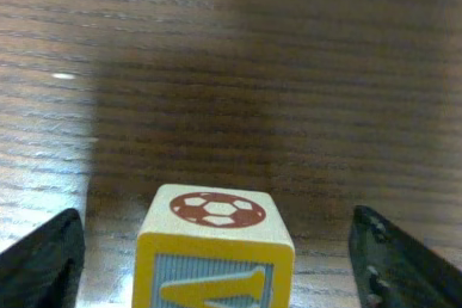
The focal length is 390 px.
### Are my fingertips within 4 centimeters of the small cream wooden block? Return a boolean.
True

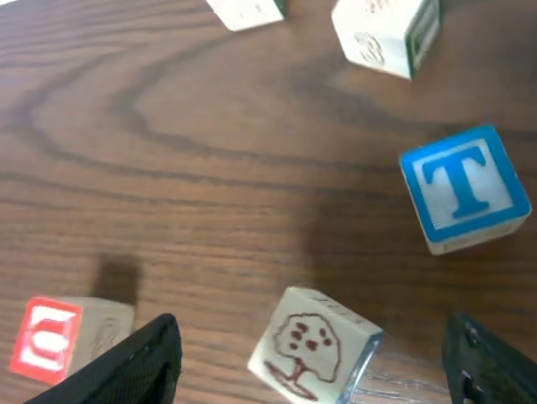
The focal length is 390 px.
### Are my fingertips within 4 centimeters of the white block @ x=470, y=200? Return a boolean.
False

